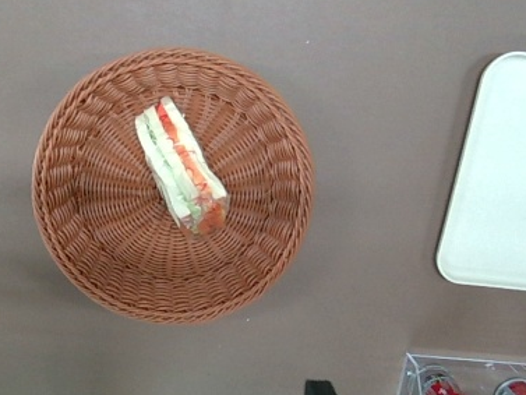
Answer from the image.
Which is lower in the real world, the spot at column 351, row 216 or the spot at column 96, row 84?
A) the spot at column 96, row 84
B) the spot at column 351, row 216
B)
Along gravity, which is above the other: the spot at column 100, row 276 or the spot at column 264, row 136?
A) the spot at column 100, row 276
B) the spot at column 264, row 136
A)
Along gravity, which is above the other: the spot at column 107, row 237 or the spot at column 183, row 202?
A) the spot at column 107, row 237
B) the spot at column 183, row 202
B)
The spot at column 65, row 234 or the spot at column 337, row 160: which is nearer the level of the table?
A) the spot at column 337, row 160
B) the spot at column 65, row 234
A)
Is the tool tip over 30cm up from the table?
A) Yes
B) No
A)
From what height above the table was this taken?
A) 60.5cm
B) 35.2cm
A)
